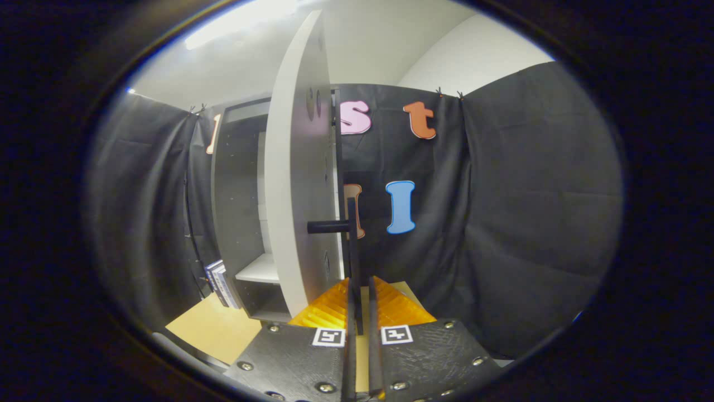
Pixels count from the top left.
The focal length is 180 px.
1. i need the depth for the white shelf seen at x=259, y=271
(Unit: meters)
The white shelf seen at x=259, y=271 lies at roughly 0.513 m from the camera.
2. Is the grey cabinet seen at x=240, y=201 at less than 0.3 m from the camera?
Nope.
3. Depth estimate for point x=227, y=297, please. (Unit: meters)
The range from the camera to point x=227, y=297 is 0.600 m.
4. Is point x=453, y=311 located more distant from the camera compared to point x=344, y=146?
Yep.
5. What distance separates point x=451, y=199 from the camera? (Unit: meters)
The camera is separated from point x=451, y=199 by 0.987 m.
